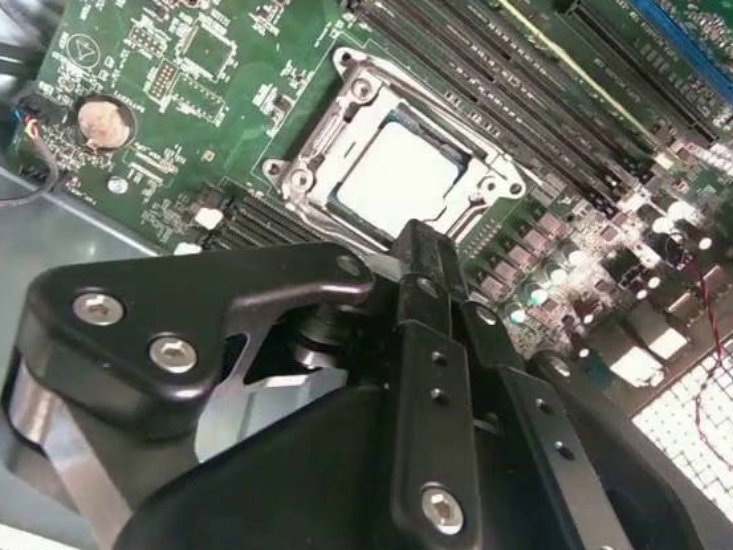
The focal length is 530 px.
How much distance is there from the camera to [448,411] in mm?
79

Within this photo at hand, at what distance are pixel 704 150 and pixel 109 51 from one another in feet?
0.86

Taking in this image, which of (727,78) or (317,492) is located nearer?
(317,492)

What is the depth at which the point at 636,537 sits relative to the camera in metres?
0.09

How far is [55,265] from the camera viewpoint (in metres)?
0.21

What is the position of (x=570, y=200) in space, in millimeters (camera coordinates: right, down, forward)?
(97, -35, 245)

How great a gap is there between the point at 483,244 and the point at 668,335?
10.1 cm

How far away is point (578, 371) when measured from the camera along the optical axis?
0.12 metres

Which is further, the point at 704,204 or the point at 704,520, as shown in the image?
the point at 704,204

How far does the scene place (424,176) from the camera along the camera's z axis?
0.758ft

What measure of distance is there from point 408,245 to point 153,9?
0.489 ft

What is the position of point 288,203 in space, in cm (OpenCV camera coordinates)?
(-3.5, -3.3, 24.0)

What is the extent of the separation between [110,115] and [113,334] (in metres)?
0.18

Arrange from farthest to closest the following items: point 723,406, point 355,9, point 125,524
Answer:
point 723,406 → point 355,9 → point 125,524

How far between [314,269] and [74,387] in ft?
0.16

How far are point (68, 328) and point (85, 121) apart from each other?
0.612 ft

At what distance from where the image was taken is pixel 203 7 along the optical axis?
20.6 cm

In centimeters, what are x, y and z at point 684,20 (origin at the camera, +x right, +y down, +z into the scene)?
(11.8, -9.4, 18.8)

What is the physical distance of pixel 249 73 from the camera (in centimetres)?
21.8

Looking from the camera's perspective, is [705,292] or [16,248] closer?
[16,248]

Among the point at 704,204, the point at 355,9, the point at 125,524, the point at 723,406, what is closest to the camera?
the point at 125,524

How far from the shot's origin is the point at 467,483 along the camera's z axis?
6.7 centimetres

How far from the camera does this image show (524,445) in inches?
3.17
